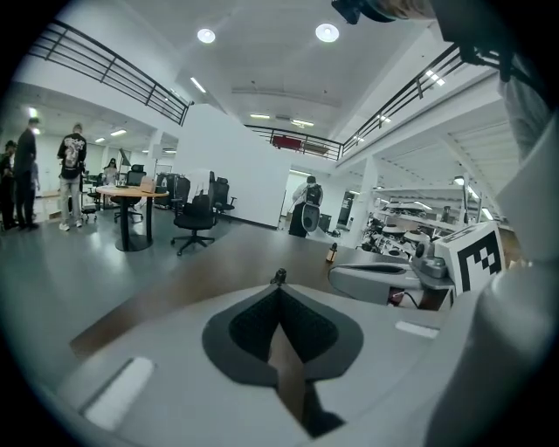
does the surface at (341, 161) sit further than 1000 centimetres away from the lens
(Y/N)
N
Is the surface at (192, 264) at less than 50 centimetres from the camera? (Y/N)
Y
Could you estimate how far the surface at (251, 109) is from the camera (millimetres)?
The depth is 6229 millimetres.
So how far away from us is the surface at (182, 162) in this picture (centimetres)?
Looks like 345.3 centimetres.
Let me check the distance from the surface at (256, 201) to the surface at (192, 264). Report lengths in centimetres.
About 355.9 centimetres apart.
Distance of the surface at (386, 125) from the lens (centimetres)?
170.8 centimetres.
